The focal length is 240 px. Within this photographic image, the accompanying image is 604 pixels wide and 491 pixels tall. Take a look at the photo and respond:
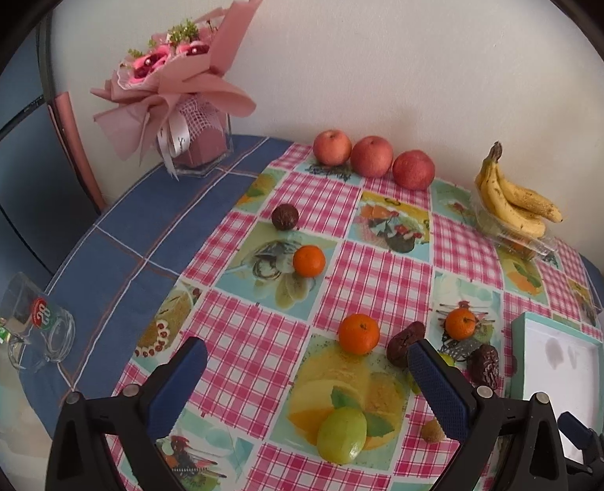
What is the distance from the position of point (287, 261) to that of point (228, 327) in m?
0.103

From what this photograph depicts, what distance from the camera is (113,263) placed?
0.926ft

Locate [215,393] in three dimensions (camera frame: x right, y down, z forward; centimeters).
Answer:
(-8.1, 13.5, 18.3)

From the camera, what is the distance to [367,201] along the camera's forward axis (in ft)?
1.161

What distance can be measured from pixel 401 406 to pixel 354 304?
11.8 cm

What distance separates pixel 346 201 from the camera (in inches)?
13.75

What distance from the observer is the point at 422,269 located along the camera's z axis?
27.4 cm

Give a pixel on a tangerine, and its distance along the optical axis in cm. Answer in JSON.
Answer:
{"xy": [359, 333], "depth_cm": 19.7}

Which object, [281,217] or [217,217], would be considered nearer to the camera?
[281,217]

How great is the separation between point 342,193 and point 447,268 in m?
0.190

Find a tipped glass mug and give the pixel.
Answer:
(38, 325)

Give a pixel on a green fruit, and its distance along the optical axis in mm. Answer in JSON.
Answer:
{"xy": [342, 436], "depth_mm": 138}

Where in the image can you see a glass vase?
[201,148]

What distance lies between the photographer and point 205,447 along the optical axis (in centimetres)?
14.7

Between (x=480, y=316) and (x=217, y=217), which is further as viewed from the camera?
(x=217, y=217)

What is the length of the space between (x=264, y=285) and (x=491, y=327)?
287mm

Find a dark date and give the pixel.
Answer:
(405, 342)

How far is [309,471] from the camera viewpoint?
0.136 m

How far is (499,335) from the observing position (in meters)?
0.211

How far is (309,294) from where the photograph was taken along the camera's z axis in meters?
0.256

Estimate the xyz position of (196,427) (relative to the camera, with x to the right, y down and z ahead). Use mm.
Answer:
(-99, 163, 159)

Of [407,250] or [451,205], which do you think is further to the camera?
[451,205]
